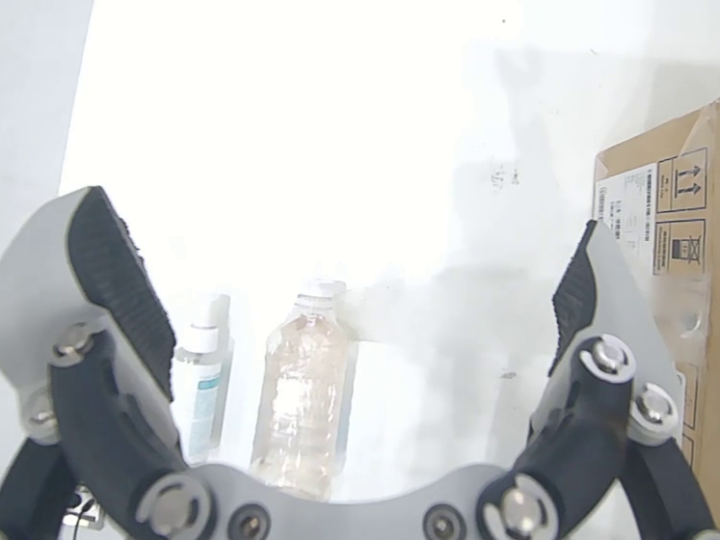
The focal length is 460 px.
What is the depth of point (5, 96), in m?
1.124
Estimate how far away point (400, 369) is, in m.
0.392
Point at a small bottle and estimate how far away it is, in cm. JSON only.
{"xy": [306, 351], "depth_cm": 37.6}
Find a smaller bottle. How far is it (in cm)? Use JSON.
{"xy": [196, 362], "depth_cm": 37.8}
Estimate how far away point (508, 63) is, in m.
0.407
